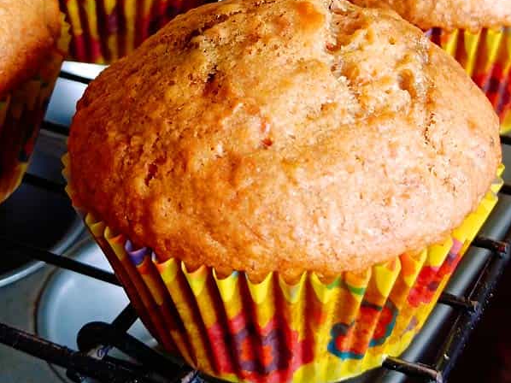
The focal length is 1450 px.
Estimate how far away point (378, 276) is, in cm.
23.5
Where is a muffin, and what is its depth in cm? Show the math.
Position in the image: (283, 182)
Edge pixels: (74, 196), (498, 165)
Size in pixels = √((498 - 74)² + (196 - 165)²) = 425 px
Real size ≈ 7.0 cm
Depth = focal length · real size / size in pixels = 1450 · 7.0 / 425 = 23.9 cm
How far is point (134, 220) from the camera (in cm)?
23.6
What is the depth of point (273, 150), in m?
0.23
